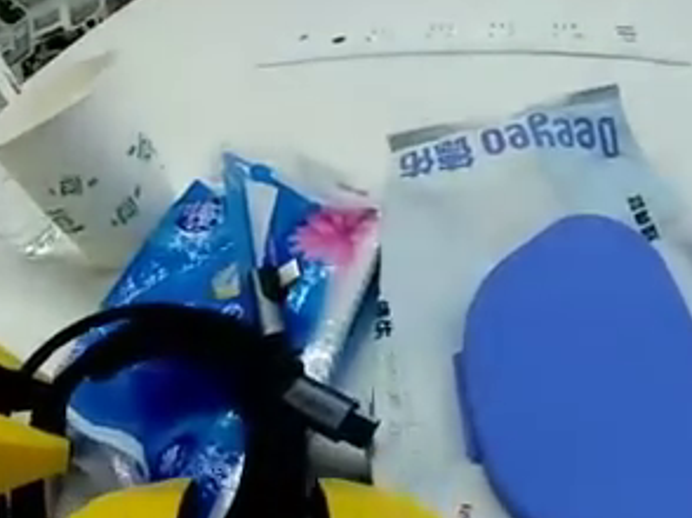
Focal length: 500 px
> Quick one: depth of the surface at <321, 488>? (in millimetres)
105 millimetres.
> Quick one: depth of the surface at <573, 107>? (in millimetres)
194 millimetres.
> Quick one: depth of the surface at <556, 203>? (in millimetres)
180 millimetres.
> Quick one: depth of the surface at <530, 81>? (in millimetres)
271 millimetres.
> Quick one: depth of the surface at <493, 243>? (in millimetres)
174 millimetres.
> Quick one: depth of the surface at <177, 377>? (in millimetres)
149 millimetres.
